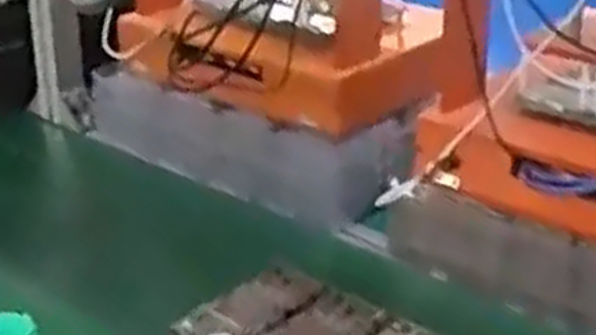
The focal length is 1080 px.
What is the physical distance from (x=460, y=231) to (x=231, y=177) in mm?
280

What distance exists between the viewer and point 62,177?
4.710ft

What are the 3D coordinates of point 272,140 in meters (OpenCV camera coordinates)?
(-0.026, -0.028, 1.119)

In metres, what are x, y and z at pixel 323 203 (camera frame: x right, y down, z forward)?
(0.026, 0.037, 1.098)

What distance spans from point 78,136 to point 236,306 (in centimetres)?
52.5

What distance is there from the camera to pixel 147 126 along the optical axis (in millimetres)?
1290

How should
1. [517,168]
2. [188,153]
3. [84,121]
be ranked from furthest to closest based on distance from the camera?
[84,121] → [188,153] → [517,168]

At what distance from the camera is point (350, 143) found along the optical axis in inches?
41.73

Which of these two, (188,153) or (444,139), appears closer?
(444,139)

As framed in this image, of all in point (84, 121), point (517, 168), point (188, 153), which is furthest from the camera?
point (84, 121)

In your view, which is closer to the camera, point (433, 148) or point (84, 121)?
point (433, 148)

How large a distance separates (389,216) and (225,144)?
22.7 cm

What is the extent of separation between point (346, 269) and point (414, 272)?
3.21 inches

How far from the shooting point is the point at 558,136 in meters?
0.897

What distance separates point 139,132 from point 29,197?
0.237m

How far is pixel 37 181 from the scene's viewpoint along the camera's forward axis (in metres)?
1.449

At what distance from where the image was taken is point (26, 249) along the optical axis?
1.451m

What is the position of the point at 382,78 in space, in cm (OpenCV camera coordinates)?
(7.9, -8.3, 102.0)

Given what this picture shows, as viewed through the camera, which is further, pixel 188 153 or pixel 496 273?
pixel 188 153

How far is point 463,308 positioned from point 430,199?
0.362 feet

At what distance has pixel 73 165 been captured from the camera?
1.432 meters

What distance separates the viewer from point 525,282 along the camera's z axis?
3.117 feet

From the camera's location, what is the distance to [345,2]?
1059 mm
